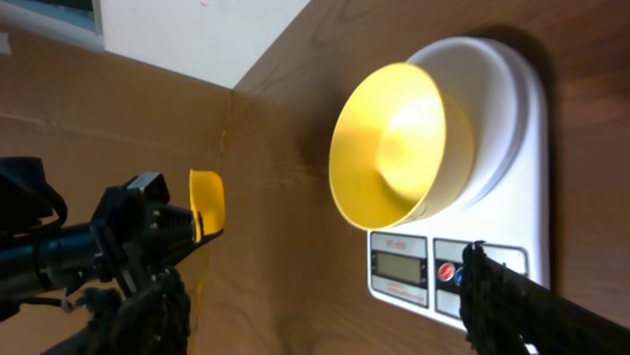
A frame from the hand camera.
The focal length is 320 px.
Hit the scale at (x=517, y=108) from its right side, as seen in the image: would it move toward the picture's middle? yes
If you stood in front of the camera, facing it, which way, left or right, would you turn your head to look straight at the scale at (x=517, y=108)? left
